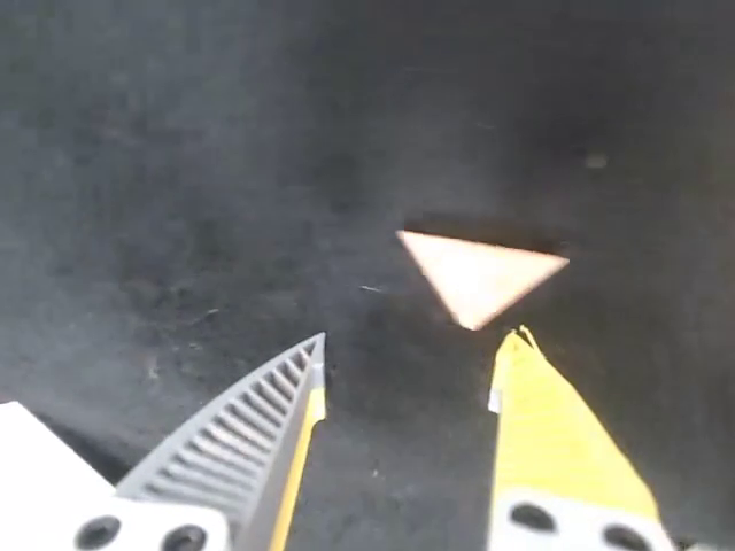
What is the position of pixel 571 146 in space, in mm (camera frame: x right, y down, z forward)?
(57, -36, 144)

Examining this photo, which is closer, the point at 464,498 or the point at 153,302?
the point at 153,302

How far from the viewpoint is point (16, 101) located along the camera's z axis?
0.403 feet

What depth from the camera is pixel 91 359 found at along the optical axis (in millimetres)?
160

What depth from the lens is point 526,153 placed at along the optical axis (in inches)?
5.64

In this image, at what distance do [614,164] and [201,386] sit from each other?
0.143 meters

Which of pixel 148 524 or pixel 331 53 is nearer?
pixel 148 524

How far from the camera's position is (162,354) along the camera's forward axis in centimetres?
16.2

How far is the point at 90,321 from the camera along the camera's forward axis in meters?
0.153

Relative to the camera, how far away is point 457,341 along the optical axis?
172 millimetres

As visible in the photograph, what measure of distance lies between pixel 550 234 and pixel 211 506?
0.120m

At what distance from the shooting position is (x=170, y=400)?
0.170 meters

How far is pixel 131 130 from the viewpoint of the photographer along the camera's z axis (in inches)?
5.06

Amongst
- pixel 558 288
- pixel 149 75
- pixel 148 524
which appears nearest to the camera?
pixel 148 524

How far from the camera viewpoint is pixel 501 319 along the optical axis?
0.169 m

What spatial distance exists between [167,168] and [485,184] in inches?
3.37

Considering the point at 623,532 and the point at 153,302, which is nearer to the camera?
the point at 623,532

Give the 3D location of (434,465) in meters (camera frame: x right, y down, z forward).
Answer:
(0.026, 0.072, 0.200)

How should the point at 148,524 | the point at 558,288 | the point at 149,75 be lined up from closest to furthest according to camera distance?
the point at 148,524, the point at 149,75, the point at 558,288

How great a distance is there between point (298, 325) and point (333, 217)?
3.8 cm

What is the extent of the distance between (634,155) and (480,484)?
0.136m

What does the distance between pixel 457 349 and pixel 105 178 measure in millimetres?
116

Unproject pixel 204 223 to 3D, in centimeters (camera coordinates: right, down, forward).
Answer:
(-4.4, -1.5, 14.2)
